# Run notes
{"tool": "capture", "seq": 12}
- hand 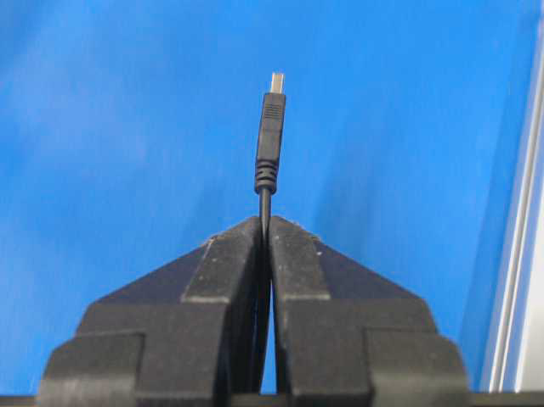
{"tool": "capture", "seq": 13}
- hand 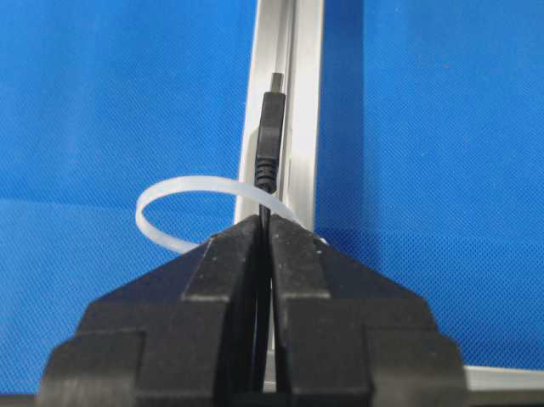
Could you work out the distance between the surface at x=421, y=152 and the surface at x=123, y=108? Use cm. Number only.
14.0
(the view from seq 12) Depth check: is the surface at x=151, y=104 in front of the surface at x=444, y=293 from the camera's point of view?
No
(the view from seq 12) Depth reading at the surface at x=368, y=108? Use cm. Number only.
25.9
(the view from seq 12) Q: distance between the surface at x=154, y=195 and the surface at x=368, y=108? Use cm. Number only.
10.7
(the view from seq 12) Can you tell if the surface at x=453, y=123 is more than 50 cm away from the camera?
No
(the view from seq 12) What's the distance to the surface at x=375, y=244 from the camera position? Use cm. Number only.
22.6
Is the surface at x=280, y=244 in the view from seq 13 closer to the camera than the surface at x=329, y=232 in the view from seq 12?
Yes
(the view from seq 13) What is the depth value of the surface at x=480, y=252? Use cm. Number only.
23.2
